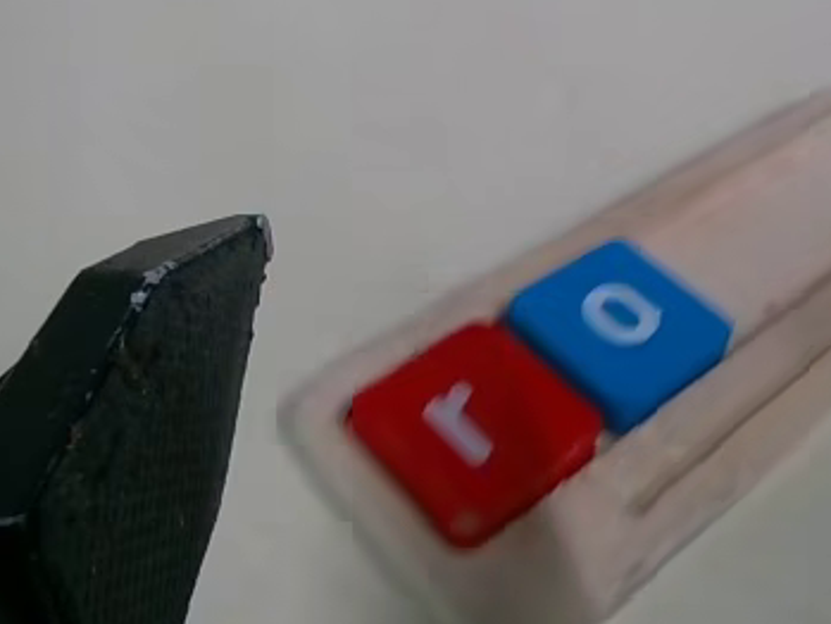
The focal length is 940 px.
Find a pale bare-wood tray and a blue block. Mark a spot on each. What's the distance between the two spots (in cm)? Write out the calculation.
Pale bare-wood tray: at (777, 225), depth ≈ 21.3 cm
Blue block: at (617, 327), depth ≈ 16.5 cm
Offset across the image ≈ 4.4 cm
Depth offset = 21.3 - 16.5 = 4.8 cm
Straight-line distance = √(offset across the image² + depth offset²) = √(4.4² + 4.8²) = 6.5 cm
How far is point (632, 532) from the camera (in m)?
0.151
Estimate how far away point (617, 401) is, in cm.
15.4
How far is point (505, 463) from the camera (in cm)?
14.6
